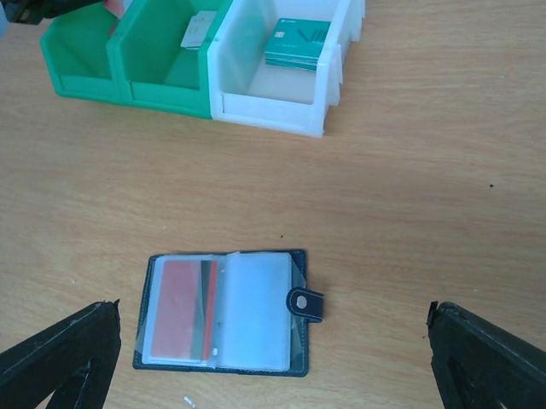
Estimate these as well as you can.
distance camera to the wallet seen at (230, 313) - 11.4 in
the wallet seen at (230, 313) physical width - 4.0 in
